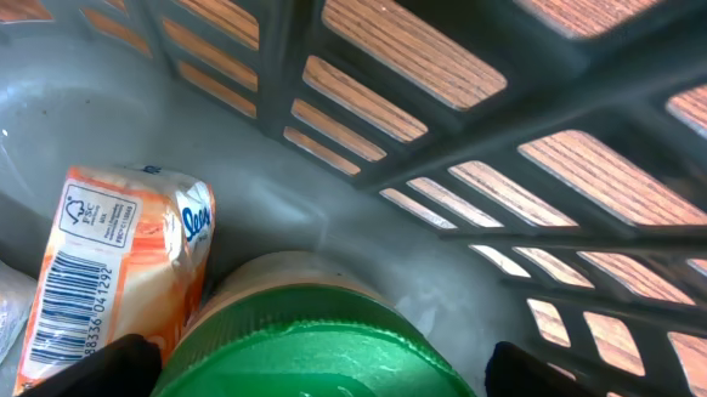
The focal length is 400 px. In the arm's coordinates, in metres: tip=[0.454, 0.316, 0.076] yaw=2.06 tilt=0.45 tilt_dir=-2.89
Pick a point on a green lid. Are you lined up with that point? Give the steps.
Green lid: at (293, 395)
Where the gripper would land: (316, 359)
Error right in the image ≈ -0.006 m
Error up in the image ≈ 0.008 m (measured in the arm's xy plane; from this camera angle, the point appears below the landing spot)
Image right, in the arm's axes = (cos(yaw), sin(yaw)) = (cos(2.06), sin(2.06)) = (-0.470, 0.883)
Image up, in the arm's axes = (-sin(yaw), cos(yaw)) = (-0.883, -0.470)
Move = error right × image right + error up × image up = -0.006 × (-0.470, 0.883) + 0.008 × (-0.883, -0.470) = (-0.004, -0.009) m
Goal = tip + move = (0.454, 0.316) + (-0.004, -0.009) = (0.450, 0.307) m
Length of the move = √((-0.004)² + (-0.009)²) = 0.010 m
Lined up (within 0.02 m)? 0.010 < 0.02, so yes
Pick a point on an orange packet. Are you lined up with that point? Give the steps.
Orange packet: at (112, 279)
Where the gripper would land: (316, 359)
Error right in the image ≈ -0.046 m
Error up in the image ≈ 0.020 m
Image right, in the arm's axes = (cos(yaw), sin(yaw)) = (cos(2.06), sin(2.06)) = (-0.470, 0.883)
Image up, in the arm's axes = (-sin(yaw), cos(yaw)) = (-0.883, -0.470)
Move = error right × image right + error up × image up = -0.046 × (-0.470, 0.883) + 0.020 × (-0.883, -0.470) = (0.004, -0.050) m
Goal = tip + move = (0.454, 0.316) + (0.004, -0.050) = (0.458, 0.266) m
Length of the move = √(0.004² + (-0.050)²) = 0.050 m
Lined up (within 0.02 m)? 0.050 ≥ 0.02, so no
